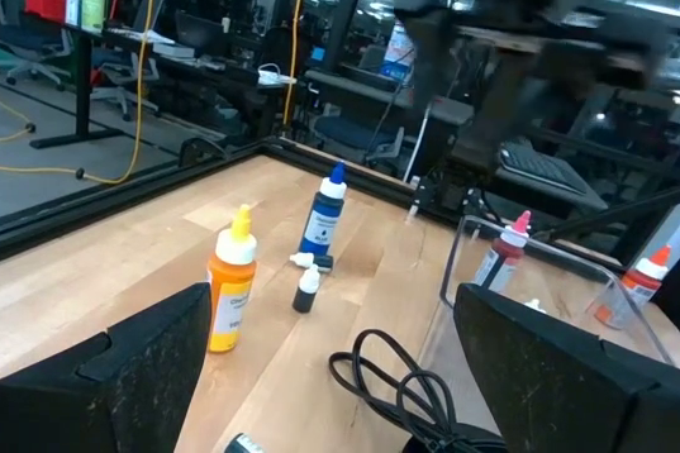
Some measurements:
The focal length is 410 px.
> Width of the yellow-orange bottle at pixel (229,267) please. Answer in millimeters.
31 mm
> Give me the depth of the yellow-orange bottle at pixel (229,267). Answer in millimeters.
292 mm
